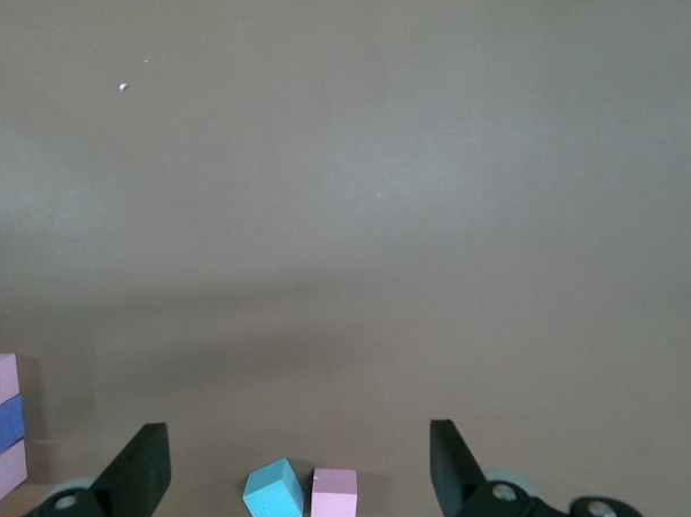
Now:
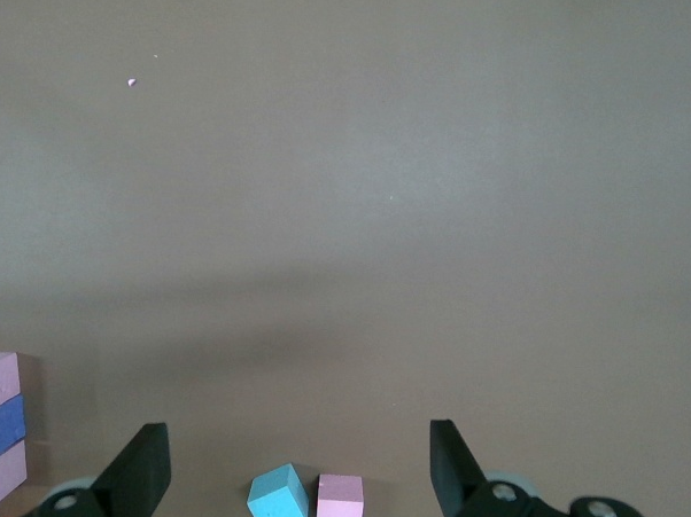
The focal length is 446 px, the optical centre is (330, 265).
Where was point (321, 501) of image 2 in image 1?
[316, 494]
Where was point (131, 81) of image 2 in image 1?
[122, 86]
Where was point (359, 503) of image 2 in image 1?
[353, 496]
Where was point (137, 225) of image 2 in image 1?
[131, 226]
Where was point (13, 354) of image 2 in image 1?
[11, 355]
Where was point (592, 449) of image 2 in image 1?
[583, 439]
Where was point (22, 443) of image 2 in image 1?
[21, 442]
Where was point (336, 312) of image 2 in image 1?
[328, 308]
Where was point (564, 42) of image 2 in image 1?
[544, 40]
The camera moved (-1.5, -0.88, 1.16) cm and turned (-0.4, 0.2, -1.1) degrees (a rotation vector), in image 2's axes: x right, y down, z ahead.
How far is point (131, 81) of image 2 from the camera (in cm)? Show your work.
In image 1: (122, 86)
Lens distortion: small
With the camera's turn undone = (122, 86) rotated by (0.4, -0.2, 1.1) degrees = (123, 78)
Parallax in x = 123 − 131 = -8 px, too small to triangulate
Depth by eye ≈ 57.2 cm
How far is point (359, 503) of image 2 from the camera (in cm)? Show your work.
In image 1: (353, 496)
Lens distortion: small
With the camera's turn undone = (353, 496) rotated by (0.4, -0.2, 1.1) degrees = (347, 492)
Parallax in x = 347 − 359 = -12 px
Pixels from centre = 347 − 330 = 17 px
Depth = (focal length × move right − pixels from centre × move ahead) ÷ parallax = (446 × (-1.5) − 17 × 1.16) ÷ (-12) = (-669 − 19.72) ÷ (-12) = -688.72 ÷ (-12) = 57.4 cm
